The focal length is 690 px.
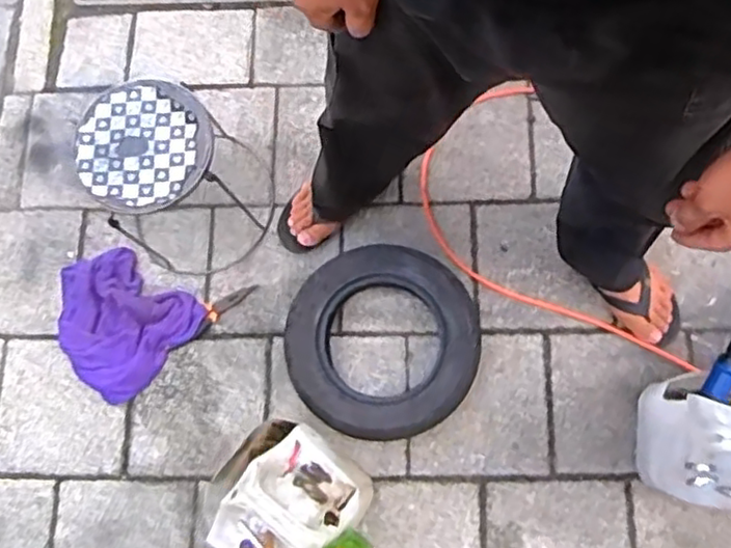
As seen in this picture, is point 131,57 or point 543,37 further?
point 131,57

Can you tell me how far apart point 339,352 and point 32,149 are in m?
0.744

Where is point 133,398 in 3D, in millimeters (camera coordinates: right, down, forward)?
(-410, 220, 1267)

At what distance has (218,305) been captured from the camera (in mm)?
1291

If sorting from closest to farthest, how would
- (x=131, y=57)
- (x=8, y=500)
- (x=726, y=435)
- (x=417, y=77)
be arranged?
(x=417, y=77) < (x=726, y=435) < (x=8, y=500) < (x=131, y=57)

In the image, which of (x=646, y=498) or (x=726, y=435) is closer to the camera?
(x=726, y=435)

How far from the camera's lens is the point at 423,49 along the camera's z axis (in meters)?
0.680

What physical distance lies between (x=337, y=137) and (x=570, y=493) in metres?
0.701

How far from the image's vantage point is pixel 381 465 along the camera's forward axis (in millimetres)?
1197

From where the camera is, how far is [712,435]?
831 millimetres

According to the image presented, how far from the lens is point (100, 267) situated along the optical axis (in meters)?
1.314

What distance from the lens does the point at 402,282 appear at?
47.01 inches

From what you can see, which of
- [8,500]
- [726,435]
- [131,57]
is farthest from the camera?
[131,57]

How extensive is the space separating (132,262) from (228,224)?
188 millimetres

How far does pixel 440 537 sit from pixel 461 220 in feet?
1.834

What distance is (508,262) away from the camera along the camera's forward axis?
125.9 cm

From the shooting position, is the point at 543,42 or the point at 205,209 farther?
the point at 205,209

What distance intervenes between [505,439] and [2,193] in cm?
106.6

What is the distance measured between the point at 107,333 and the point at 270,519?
55.9 centimetres

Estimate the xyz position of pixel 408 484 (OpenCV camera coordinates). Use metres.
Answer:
(0.074, 0.357, 1.178)

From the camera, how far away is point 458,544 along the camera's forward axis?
3.771ft

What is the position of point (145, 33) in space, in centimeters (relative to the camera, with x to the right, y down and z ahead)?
(-45.2, -49.8, 145.8)

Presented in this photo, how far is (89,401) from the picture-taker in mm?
1279
